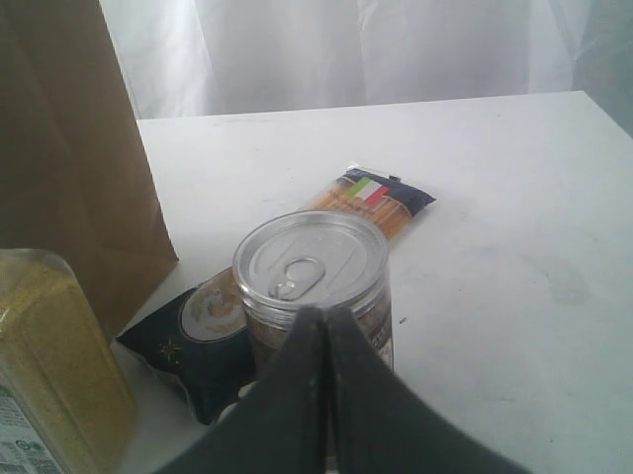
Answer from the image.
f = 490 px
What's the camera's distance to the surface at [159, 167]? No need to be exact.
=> 0.63 metres, roughly.
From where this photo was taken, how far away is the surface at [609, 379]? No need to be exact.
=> Approximately 0.30 metres.
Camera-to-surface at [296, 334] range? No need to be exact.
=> That's 0.10 metres.
